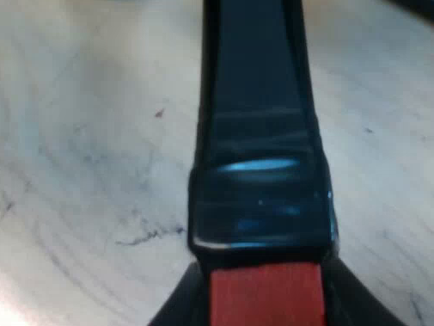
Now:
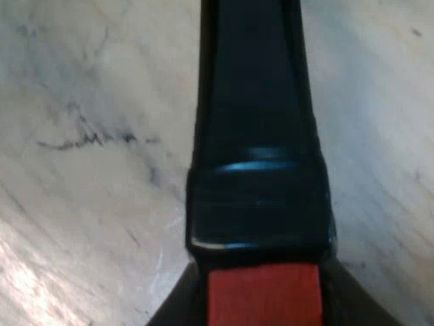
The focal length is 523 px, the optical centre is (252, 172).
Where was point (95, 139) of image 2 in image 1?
[156, 234]
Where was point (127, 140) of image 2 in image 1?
[178, 232]
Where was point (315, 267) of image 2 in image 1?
on the gripper
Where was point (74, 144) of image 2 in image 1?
[141, 240]
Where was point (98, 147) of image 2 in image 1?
[159, 240]
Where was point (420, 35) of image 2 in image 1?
[371, 132]
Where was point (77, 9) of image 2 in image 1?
[127, 139]
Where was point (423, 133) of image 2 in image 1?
[384, 202]
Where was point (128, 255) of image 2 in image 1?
hidden
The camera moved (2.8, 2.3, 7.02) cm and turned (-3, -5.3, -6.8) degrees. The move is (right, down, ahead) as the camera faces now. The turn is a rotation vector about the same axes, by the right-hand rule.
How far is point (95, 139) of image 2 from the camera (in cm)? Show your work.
Same point in image 1: (156, 234)
Lens distortion: small
With the camera's turn undone = (156, 234) rotated by (3, 5.3, 6.8) degrees = (201, 197)
Shift in x = 201 − 95 = 106 px
Pixels from centre = 201 − 252 = -51 px
Depth = (focal length × move right − pixels from centre × move ahead) / shift = (523 × 2.8 − (-51) × 7.02) / 106 = (1464.4 − (-358.02)) / 106 = 1822.42 / 106 = 17.2 cm
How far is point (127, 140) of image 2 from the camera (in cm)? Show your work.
Same point in image 1: (178, 232)
Lens distortion: small
With the camera's turn undone = (178, 232) rotated by (3, 5.3, 6.8) degrees = (222, 198)
Shift in x = 222 − 127 = 95 px
Pixels from centre = 222 − 252 = -30 px
Depth = (focal length × move right − pixels from centre × move ahead) / shift = (523 × 2.8 − (-30) × 7.02) / 95 = (1464.4 − (-210.6)) / 95 = 1675 / 95 = 17.6 cm
